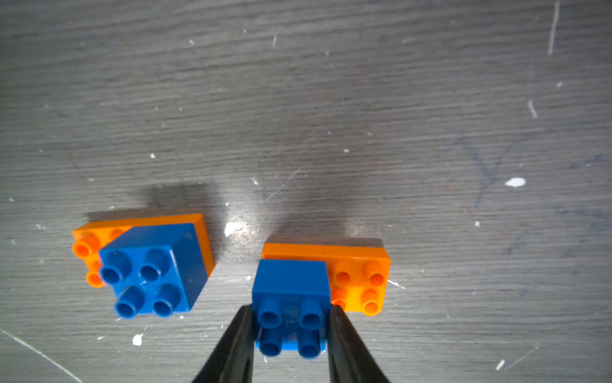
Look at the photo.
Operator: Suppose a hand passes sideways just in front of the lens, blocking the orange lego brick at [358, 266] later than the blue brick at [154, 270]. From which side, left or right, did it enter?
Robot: left
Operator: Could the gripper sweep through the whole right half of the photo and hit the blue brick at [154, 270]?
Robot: no
